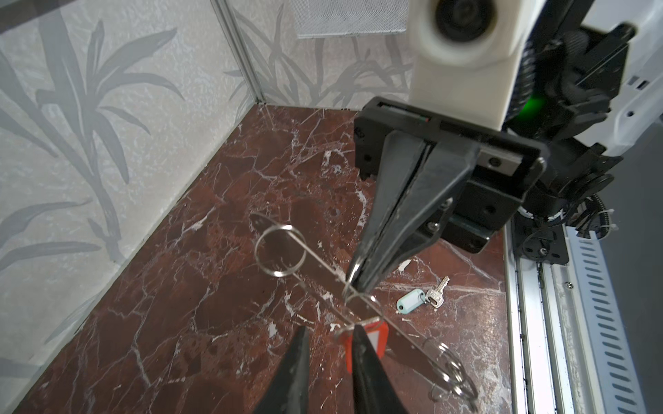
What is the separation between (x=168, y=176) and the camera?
1.944 feet

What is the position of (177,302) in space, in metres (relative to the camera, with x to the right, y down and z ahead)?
(-0.286, 0.168, 0.434)

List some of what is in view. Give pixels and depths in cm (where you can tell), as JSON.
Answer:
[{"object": "red-orange tag", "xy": [373, 341]}, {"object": "white-tagged key", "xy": [413, 300], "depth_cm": 36.8}]

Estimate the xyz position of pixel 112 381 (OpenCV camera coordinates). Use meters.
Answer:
(-0.353, 0.266, 0.376)

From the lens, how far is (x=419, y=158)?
12.6cm

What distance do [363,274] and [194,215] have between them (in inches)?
21.83

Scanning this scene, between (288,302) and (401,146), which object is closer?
(401,146)

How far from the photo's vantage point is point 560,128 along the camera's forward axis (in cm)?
18.5

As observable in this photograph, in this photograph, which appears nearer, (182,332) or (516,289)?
(516,289)

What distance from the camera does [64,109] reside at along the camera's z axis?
0.407 m

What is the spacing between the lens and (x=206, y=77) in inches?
25.58

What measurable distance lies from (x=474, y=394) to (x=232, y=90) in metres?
0.875

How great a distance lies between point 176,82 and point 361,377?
725 mm

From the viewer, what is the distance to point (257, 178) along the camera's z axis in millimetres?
581

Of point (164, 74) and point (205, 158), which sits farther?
point (205, 158)

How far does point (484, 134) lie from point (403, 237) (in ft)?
0.233

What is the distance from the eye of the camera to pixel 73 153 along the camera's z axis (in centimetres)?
42.6

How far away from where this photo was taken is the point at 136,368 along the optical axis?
0.382 meters
